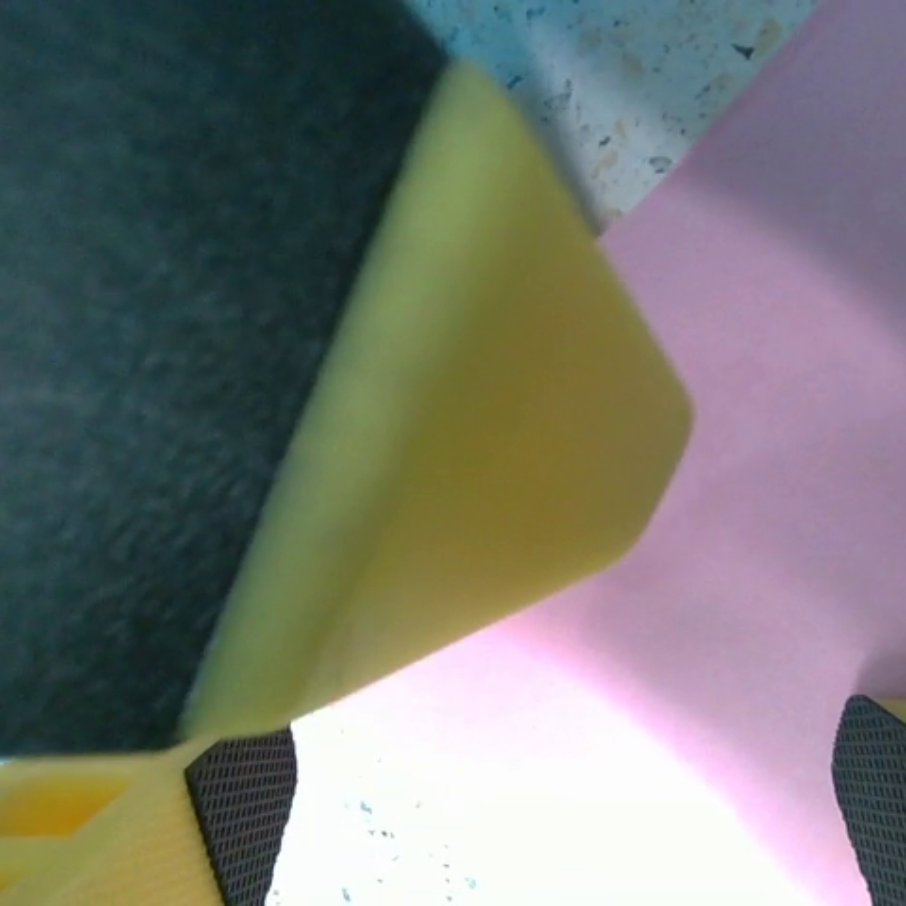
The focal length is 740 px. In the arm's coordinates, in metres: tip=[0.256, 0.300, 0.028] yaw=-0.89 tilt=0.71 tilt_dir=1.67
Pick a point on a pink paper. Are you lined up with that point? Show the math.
Pink paper: at (891, 278)
Spot straight below the gripper: (655, 678)
Gap right in the picture ~ 0.033 m
Gap up in the picture ~ 0.056 m
Picture right, in the arm's axes = (cos(yaw), sin(yaw)) = (cos(-0.89), sin(-0.89)) = (0.629, -0.777)
Picture up, in the arm's axes = (-sin(yaw), cos(yaw)) = (0.777, 0.629)
Move = gap right * picture right + gap up * picture up = 0.033 * (0.629, -0.777) + 0.056 * (0.777, 0.629) = (0.064, 0.010) m
Target = tip + move = (0.256, 0.300) + (0.064, 0.010) = (0.320, 0.310) m
Length of the move = sqrt(0.064**2 + 0.010**2) = 0.065 m
Lined up (within 0.02 m)? 0.065 >= 0.02, so no
